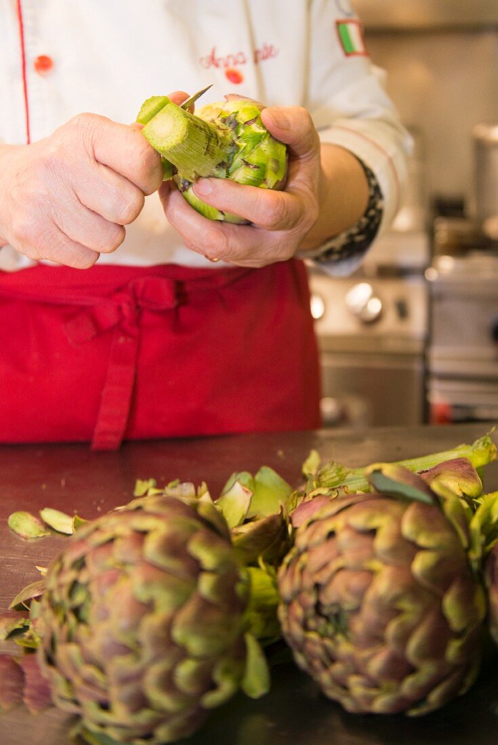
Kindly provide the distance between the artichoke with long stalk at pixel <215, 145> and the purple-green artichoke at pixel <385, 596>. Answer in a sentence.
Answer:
I'd say 0.328 m.
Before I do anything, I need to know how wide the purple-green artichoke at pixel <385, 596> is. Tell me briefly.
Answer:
Probably around 0.103 m.
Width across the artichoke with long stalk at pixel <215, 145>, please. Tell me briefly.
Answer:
Roughly 0.079 m.
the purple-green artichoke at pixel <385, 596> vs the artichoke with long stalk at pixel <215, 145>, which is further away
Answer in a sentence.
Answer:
The more distant is the artichoke with long stalk.
